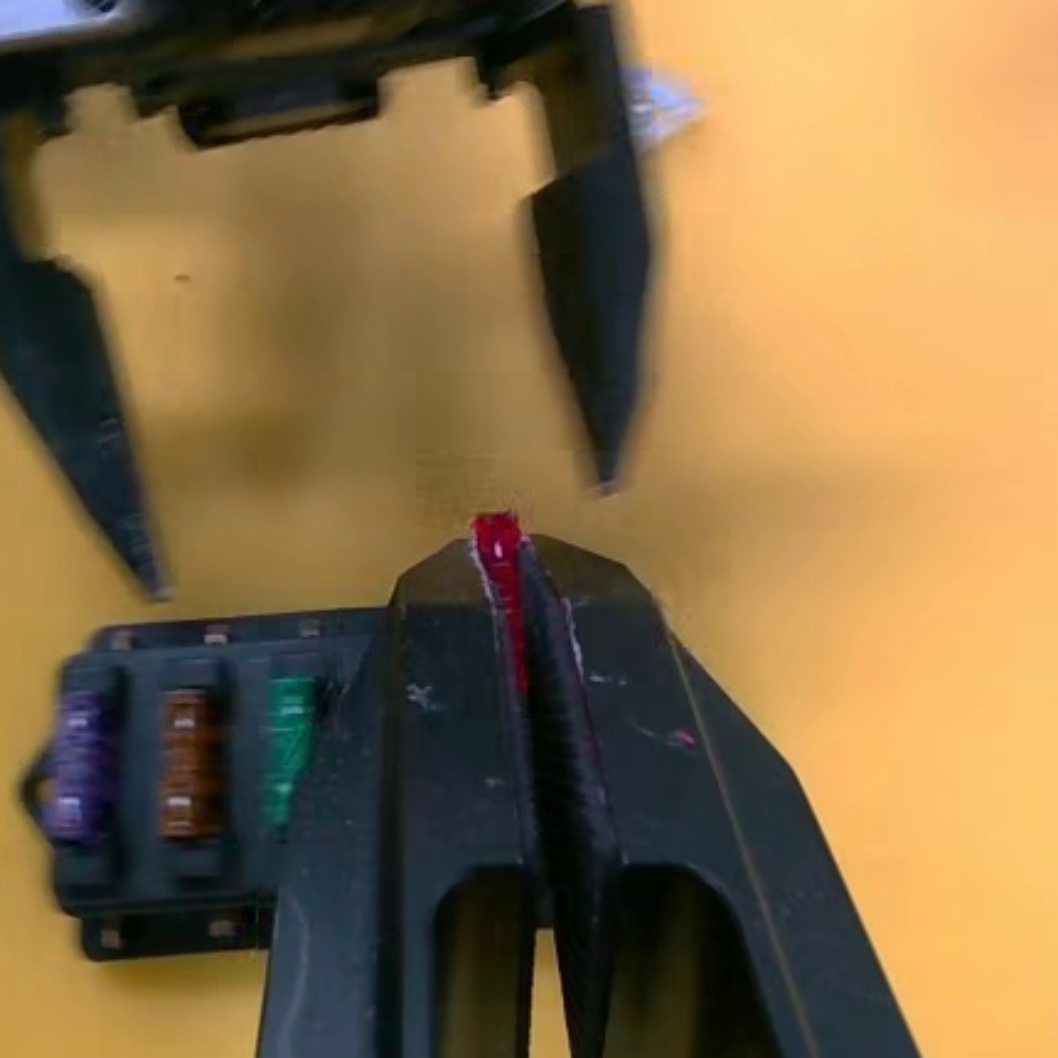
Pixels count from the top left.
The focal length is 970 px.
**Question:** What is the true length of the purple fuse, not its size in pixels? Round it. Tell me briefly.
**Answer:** Around 2 cm long.

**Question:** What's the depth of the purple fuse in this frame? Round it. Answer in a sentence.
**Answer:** It's about 14 cm away.

